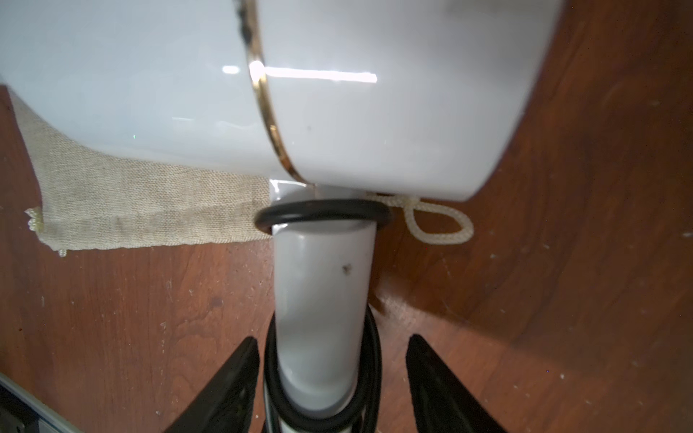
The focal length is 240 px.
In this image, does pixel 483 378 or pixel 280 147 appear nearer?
pixel 280 147

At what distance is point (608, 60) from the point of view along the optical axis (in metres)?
0.076

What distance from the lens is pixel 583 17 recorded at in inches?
2.94

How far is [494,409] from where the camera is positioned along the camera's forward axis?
4.39 inches

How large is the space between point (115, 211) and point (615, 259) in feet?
0.781

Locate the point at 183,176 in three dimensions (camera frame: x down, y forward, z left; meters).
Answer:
(-0.018, 0.126, 0.079)

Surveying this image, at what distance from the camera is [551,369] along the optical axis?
0.332 ft

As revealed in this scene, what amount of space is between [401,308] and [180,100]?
0.355ft

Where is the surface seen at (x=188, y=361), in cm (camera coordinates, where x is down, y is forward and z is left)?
(9.3, 16.3, 9.9)

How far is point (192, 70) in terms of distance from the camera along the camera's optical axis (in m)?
0.048

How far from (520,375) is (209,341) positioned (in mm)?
166

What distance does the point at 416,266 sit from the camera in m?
0.106

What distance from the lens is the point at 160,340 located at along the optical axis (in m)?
0.167

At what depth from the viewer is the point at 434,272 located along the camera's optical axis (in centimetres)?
10.4

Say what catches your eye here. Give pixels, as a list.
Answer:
- black cord [322,212]

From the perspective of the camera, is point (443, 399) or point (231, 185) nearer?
point (443, 399)

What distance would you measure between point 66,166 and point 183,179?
83 millimetres

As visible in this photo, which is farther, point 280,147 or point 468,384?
point 468,384
